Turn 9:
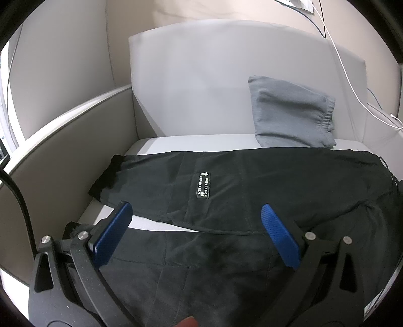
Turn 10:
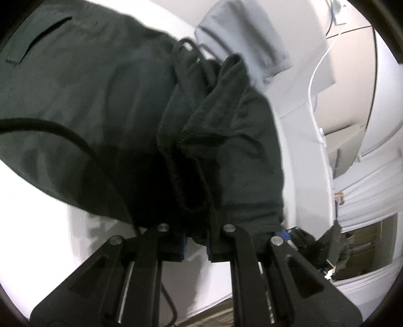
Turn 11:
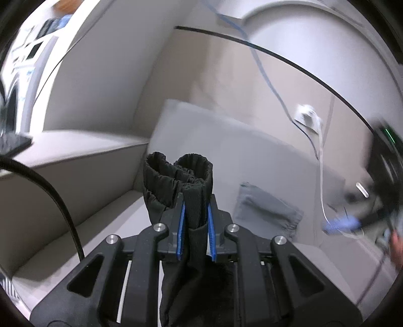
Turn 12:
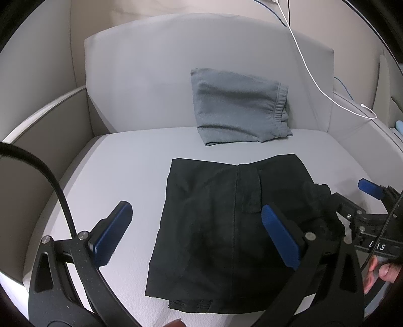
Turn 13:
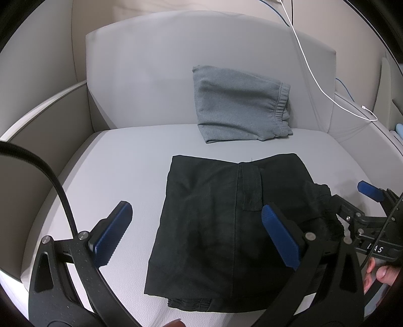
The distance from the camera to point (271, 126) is 360 millimetres.
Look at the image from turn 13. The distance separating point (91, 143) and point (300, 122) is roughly 716 millimetres.
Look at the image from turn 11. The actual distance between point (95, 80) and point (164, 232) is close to 701 millimetres.
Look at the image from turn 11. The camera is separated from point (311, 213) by 511 millimetres.
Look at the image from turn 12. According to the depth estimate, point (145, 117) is 495 millimetres from the camera.
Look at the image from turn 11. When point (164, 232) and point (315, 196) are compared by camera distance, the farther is point (315, 196).
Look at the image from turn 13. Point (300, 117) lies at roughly 396 millimetres from the camera.
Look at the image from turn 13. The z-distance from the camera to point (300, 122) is 404 millimetres.
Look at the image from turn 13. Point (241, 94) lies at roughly 346 millimetres from the camera.
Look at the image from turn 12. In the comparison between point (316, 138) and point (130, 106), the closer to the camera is point (316, 138).
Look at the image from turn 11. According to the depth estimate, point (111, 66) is 528 millimetres from the camera.
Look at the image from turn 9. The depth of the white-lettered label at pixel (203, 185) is 325 millimetres.
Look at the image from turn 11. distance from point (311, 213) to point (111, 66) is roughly 1102 millimetres
